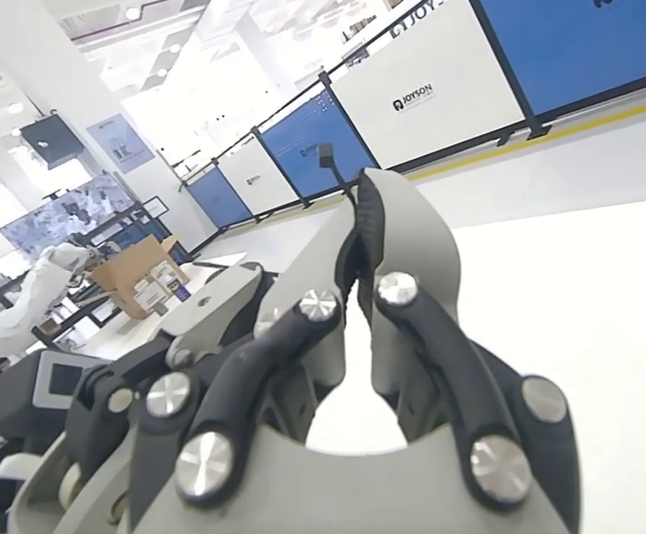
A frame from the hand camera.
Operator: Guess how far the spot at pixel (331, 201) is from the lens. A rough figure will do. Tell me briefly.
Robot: 366cm or so.
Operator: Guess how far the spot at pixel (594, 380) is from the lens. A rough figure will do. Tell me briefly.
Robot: 30cm or so.
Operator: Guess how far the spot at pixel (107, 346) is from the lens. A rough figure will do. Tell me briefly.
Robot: 177cm or so.
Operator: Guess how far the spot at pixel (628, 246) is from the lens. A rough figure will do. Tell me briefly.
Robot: 37cm or so.
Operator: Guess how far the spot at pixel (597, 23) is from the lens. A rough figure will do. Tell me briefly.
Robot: 159cm or so.
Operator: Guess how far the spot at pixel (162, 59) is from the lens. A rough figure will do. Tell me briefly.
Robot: 568cm or so.
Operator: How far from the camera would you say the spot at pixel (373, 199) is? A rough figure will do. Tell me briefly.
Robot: About 11cm.
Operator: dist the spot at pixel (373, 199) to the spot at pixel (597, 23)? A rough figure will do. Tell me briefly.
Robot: Somewhere around 233cm.
